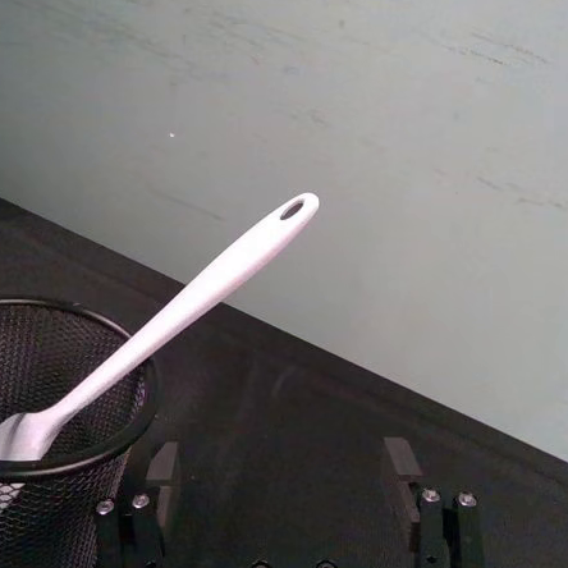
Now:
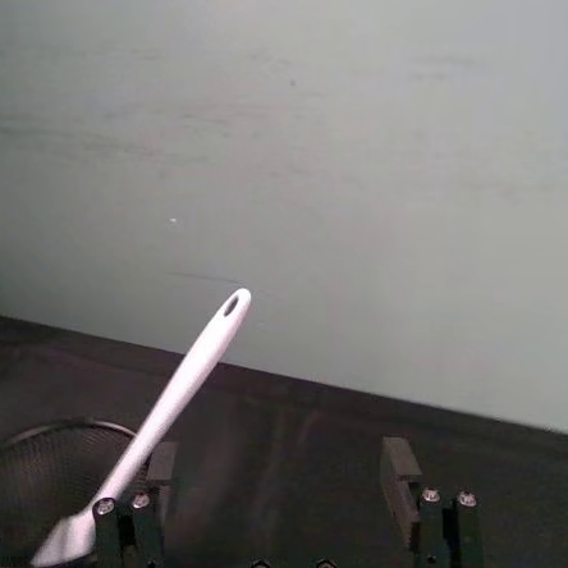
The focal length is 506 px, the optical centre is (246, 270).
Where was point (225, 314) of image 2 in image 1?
[282, 218]
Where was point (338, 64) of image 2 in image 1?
[394, 16]
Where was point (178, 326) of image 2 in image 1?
[144, 249]
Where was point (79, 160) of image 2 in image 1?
[85, 40]
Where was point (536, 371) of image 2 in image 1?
[487, 382]
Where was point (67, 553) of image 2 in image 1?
[14, 450]
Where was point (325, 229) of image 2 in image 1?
[327, 188]
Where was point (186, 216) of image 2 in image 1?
[185, 135]
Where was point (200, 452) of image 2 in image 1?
[165, 377]
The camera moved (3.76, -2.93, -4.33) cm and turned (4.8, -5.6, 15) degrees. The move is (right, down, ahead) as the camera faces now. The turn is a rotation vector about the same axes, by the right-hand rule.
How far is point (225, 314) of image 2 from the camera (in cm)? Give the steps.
In image 1: (282, 218)
Lens distortion: small
Without the rotation = (282, 218) rotated by (-4.8, 5.6, -15) degrees = (322, 246)
Disparity in x = 322 − 225 = 97 px
Pixels from centre = 322 − 246 = 76 px
Depth = (focal length × move right − pixels from centre × move ahead) / disparity = (506 × 3.76 − 76 × (-4.33)) / 97 = (1902.56 − (-329.08)) / 97 = 2231.64 / 97 = 23.0 cm
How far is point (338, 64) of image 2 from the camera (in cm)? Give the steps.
In image 1: (394, 16)
Lens distortion: small
Without the rotation = (394, 16) rotated by (-4.8, 5.6, -15) degrees = (376, 26)
Disparity in x = 376 − 338 = 38 px
Pixels from centre = 376 − 246 = 130 px
Depth = (focal length × move right − pixels from centre × move ahead) / disparity = (506 × 3.76 − 130 × (-4.33)) / 38 = (1902.56 − (-562.9)) / 38 = 2465.46 / 38 = 64.9 cm
